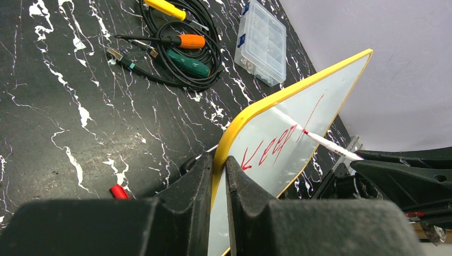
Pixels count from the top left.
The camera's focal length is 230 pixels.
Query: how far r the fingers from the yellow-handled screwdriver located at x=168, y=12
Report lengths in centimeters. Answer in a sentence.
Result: Right now, the yellow-handled screwdriver located at x=168, y=12 is 37.2 cm from the gripper tips.
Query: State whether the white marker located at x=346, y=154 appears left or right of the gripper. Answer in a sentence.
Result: The side of the gripper that the white marker located at x=346, y=154 is on is the right.
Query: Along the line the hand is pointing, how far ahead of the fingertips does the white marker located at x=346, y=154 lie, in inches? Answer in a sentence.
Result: The approach-axis offset between the TCP and the white marker located at x=346, y=154 is 3.0 in.
